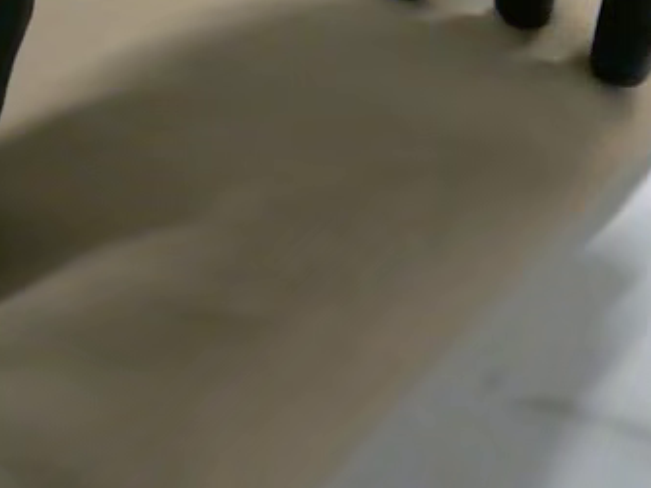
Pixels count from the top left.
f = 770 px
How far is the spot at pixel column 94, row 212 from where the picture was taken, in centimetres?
12.9 cm
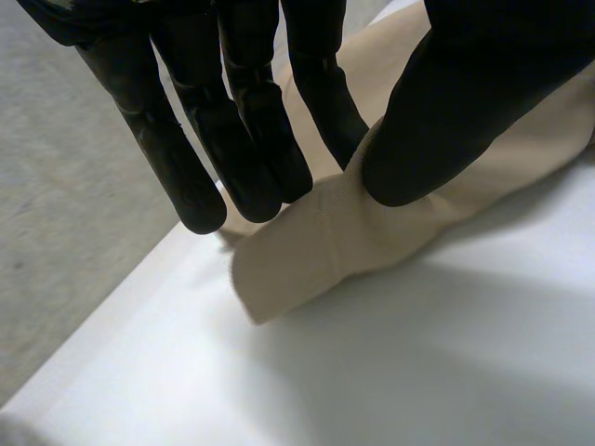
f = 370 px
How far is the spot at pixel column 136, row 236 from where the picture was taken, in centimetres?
49.6 cm
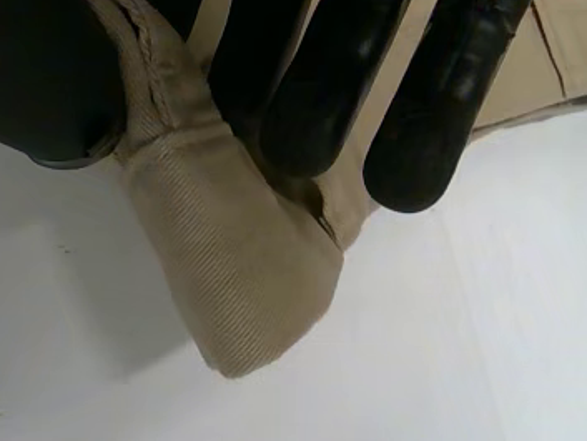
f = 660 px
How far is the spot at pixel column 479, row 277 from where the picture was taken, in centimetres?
25.1 cm
